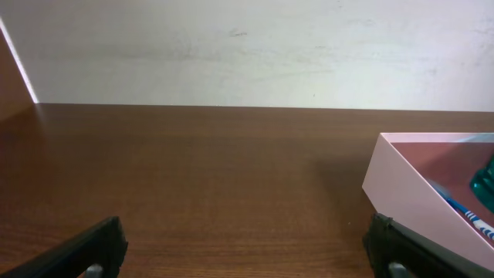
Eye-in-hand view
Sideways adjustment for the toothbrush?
11.0 inches right.
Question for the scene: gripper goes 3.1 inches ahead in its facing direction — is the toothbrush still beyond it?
Yep.
